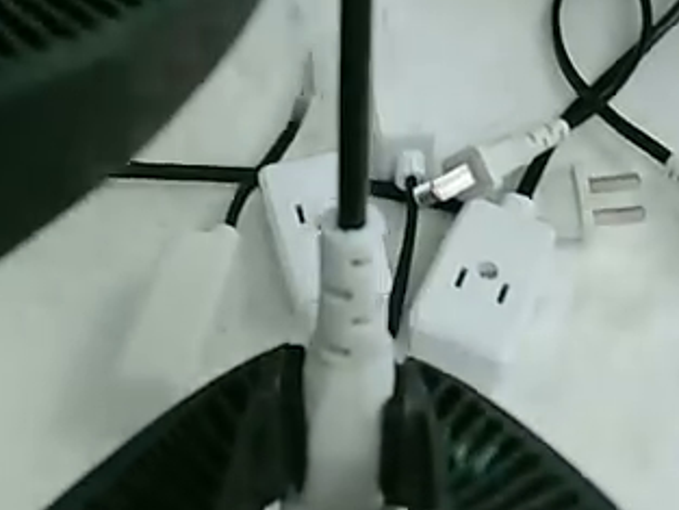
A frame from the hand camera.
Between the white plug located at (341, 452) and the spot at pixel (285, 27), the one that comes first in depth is the white plug located at (341, 452).
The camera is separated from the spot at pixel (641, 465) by 0.261 meters.
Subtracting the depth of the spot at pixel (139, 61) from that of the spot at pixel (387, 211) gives 0.205 meters.
